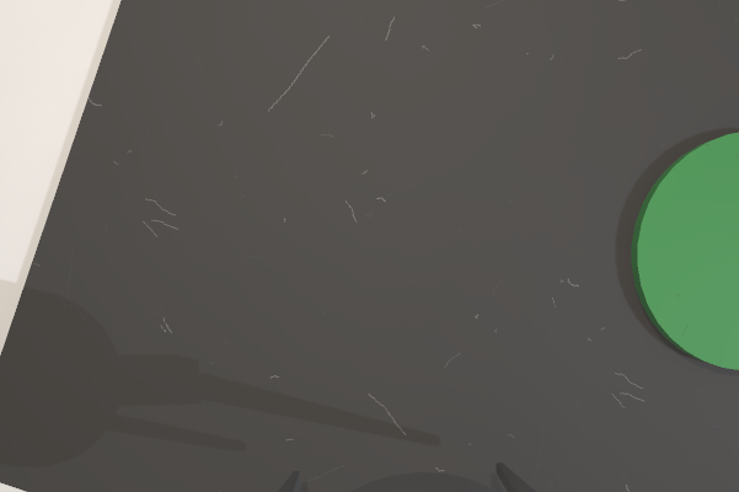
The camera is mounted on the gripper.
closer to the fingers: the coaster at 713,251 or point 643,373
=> point 643,373
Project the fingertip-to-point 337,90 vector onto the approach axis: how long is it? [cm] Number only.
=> 1.3
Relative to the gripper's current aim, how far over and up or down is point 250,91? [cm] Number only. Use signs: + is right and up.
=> [-5.4, 13.7]
